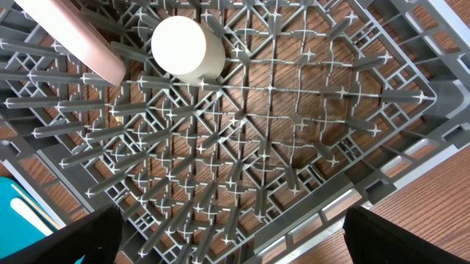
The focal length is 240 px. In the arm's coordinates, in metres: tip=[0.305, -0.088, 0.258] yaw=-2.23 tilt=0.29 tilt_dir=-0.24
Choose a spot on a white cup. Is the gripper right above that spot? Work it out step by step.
White cup: pixel (188, 52)
Going straight down, the gripper lands at: (255, 127)
Error right in the image ≈ -0.066 m
Error up in the image ≈ 0.090 m
Image right, in the arm's axes = (cos(yaw), sin(yaw)) = (cos(-2.23), sin(-2.23)) = (-0.612, -0.790)
Image up, in the arm's axes = (-sin(yaw), cos(yaw)) = (0.790, -0.612)
Move = error right · image right + error up · image up = -0.066 · (-0.612, -0.790) + 0.090 · (0.790, -0.612) = (0.111, -0.003) m
New position = tip + move = (0.305, -0.088) + (0.111, -0.003) = (0.416, -0.091) m
Length of the move = √(0.111² + (-0.003)²) = 0.111 m
Lined up (within 0.02 m)? 0.111 ≥ 0.02, so no
